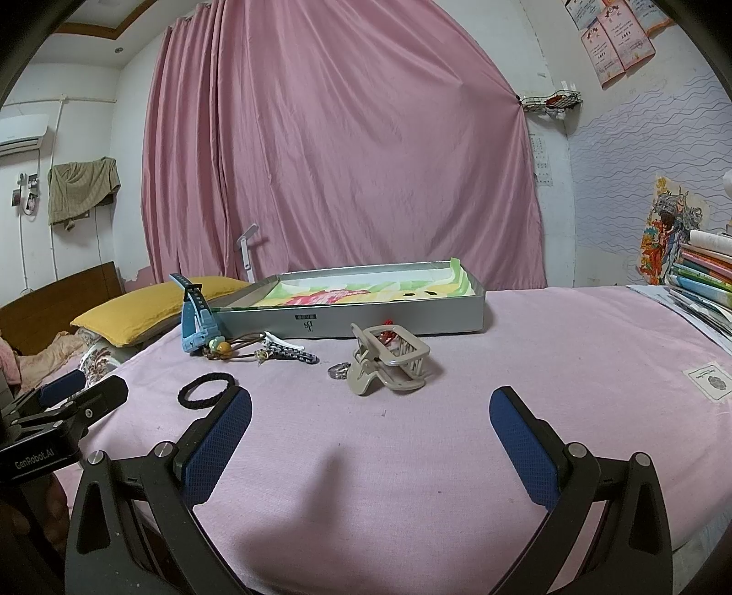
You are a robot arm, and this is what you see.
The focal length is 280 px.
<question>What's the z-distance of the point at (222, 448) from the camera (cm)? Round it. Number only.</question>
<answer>8</answer>
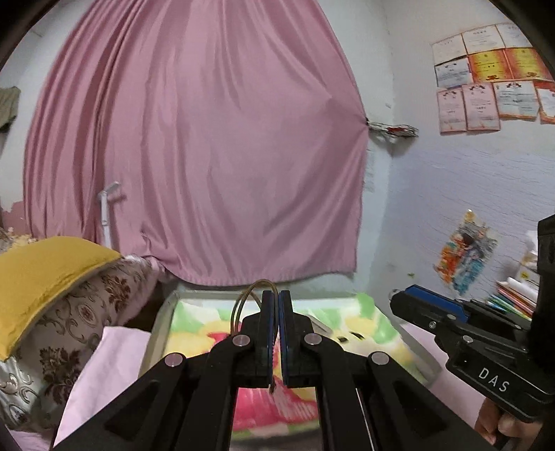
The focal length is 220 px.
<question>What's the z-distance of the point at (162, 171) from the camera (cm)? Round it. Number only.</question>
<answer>102</answer>
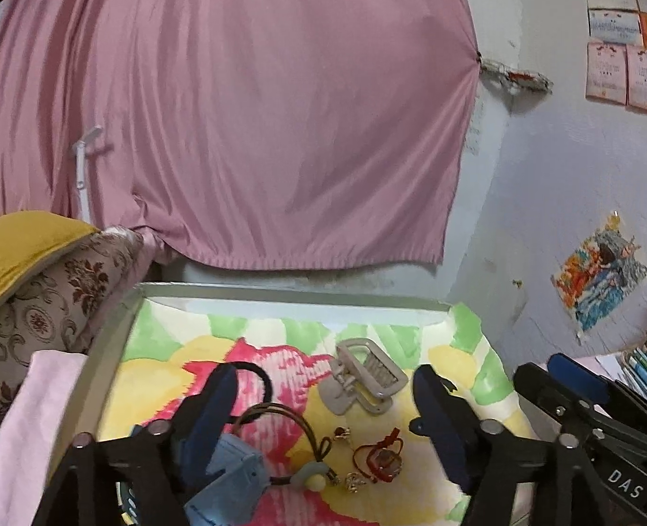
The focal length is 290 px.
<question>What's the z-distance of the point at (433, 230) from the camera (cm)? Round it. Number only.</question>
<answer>119</answer>
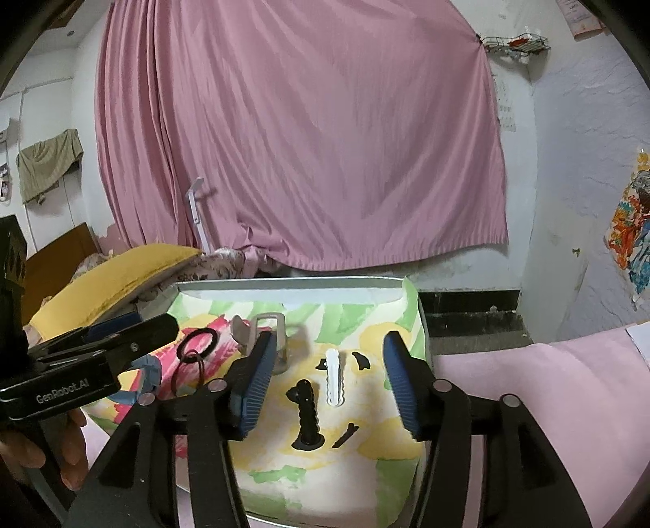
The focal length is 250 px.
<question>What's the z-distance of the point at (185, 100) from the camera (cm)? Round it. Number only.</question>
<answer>93</answer>
